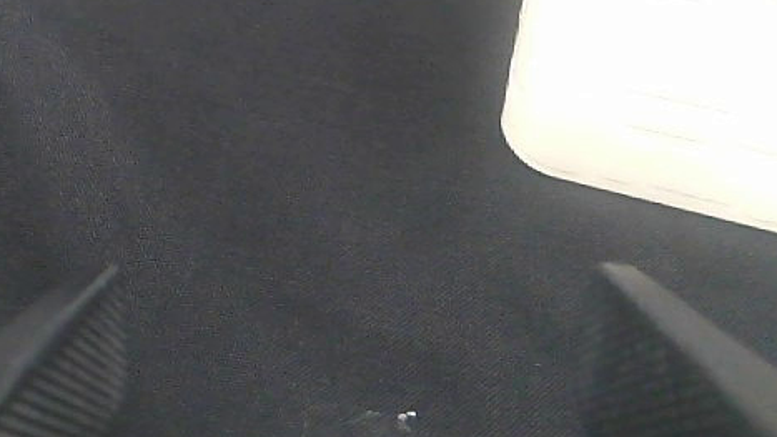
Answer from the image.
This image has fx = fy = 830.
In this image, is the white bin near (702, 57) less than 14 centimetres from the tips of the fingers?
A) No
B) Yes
A
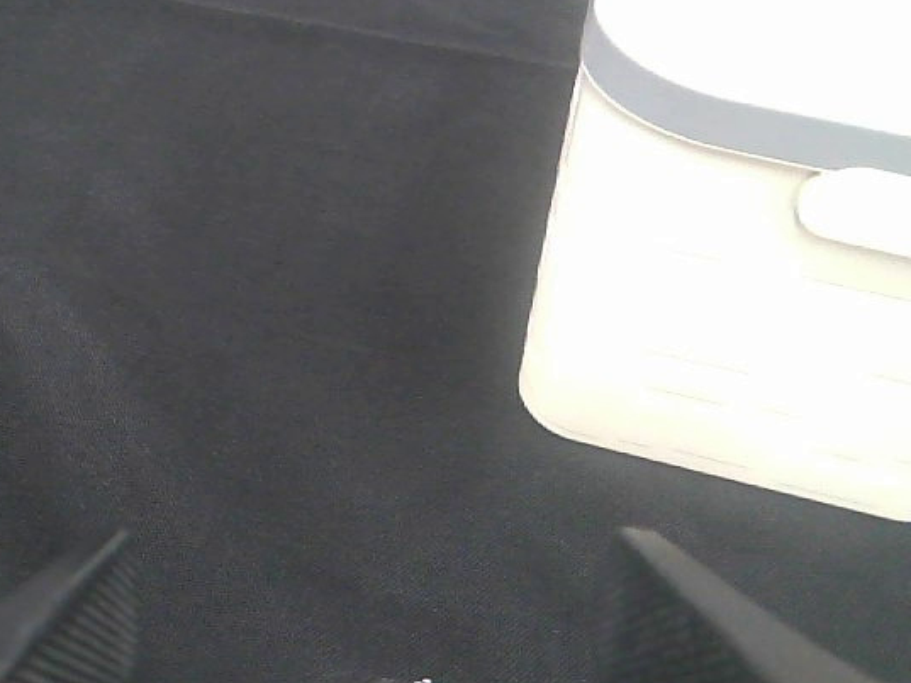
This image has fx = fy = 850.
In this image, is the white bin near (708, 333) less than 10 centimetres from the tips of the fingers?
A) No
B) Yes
A
